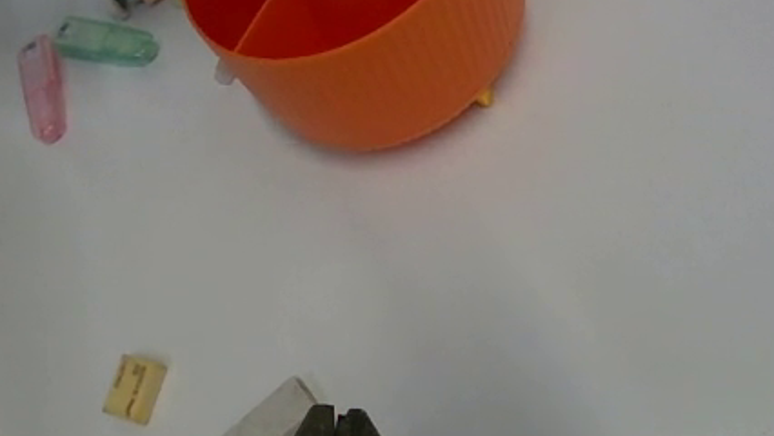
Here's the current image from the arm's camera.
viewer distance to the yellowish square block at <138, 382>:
36.9 centimeters
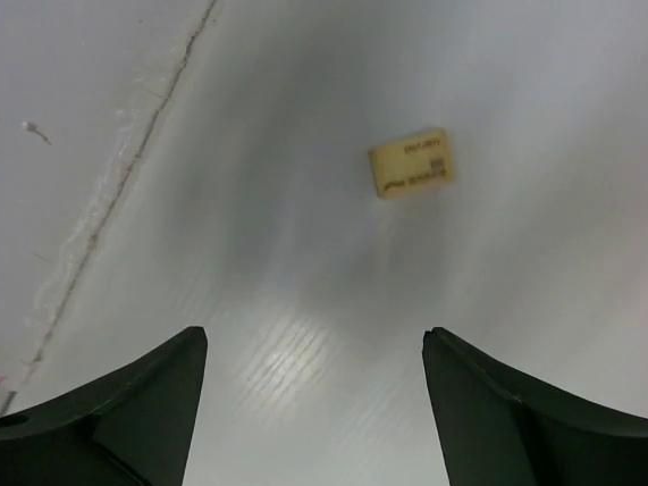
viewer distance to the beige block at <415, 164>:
18.5 centimeters
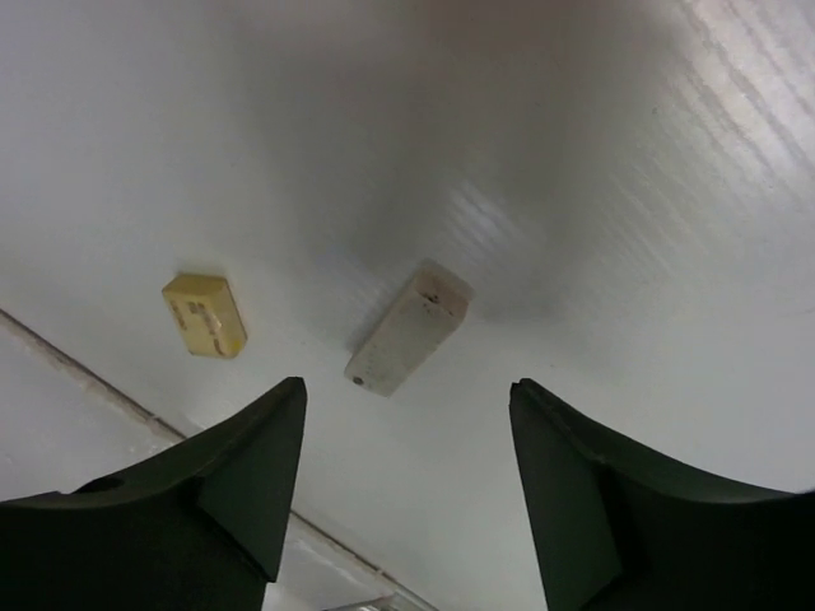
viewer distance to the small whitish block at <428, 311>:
16.2 centimeters
